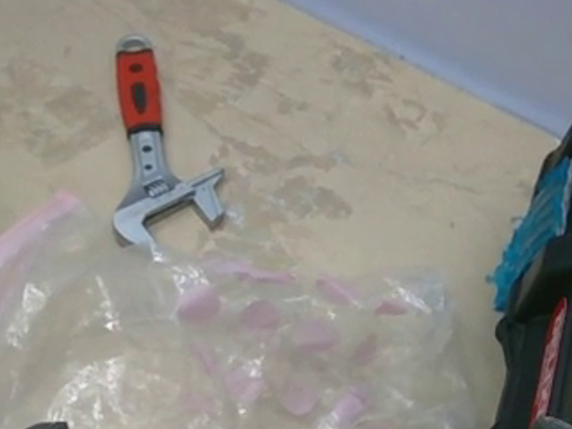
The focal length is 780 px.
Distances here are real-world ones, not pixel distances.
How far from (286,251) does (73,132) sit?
0.22 meters

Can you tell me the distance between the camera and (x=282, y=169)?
634 mm

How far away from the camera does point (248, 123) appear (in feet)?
2.19

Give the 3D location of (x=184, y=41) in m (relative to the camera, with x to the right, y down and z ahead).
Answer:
(-0.095, -0.163, 0.739)

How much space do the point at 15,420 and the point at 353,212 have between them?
301mm

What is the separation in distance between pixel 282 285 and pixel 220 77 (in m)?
0.28

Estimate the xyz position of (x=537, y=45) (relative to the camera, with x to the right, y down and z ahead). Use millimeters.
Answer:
(209, -140, 640)

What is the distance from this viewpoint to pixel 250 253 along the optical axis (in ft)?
1.90

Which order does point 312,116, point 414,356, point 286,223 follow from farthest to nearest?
1. point 312,116
2. point 286,223
3. point 414,356

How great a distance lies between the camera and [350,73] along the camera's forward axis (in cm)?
71.4

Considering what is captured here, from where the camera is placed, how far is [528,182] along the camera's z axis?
63.1cm

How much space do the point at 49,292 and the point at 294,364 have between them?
15.6 cm

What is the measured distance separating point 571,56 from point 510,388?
1.133 ft

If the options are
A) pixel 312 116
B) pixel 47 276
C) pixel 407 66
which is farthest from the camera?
pixel 407 66

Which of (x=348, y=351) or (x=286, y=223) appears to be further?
(x=286, y=223)

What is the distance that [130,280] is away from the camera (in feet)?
1.48

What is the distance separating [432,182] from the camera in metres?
0.63

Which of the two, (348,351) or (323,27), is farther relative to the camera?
(323,27)

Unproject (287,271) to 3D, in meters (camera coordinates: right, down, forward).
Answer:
(0.002, 0.042, 0.567)

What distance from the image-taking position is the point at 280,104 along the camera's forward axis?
26.99 inches

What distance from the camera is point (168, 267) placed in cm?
47.7

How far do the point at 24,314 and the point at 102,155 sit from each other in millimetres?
255

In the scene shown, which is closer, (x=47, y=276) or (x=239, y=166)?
(x=47, y=276)
